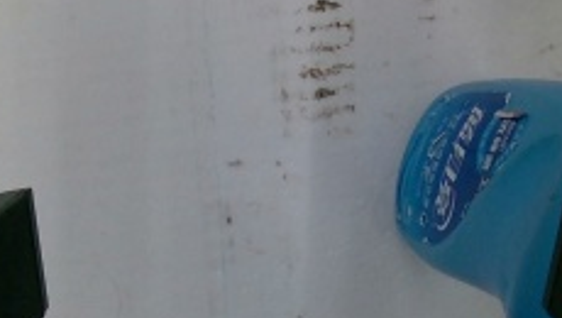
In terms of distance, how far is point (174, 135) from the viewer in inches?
11.44

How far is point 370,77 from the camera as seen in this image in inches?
11.41

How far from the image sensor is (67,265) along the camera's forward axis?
29.6 cm

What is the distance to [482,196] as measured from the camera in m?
0.184

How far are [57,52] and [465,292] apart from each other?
262 mm

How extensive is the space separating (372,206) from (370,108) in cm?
5.3

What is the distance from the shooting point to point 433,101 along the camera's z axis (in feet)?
0.929

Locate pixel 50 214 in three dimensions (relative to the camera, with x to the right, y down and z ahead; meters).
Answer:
(-0.132, 0.031, 0.293)

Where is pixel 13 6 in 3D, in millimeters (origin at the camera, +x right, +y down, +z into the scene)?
(-145, -83, 284)

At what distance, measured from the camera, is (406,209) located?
0.262 metres

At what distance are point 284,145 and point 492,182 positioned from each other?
0.133 metres

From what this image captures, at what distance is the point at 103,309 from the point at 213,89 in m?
0.142

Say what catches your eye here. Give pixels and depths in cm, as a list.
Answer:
- blue bottle [511, 196]: 16.5 cm

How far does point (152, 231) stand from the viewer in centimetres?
29.5

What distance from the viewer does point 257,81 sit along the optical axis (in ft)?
0.948
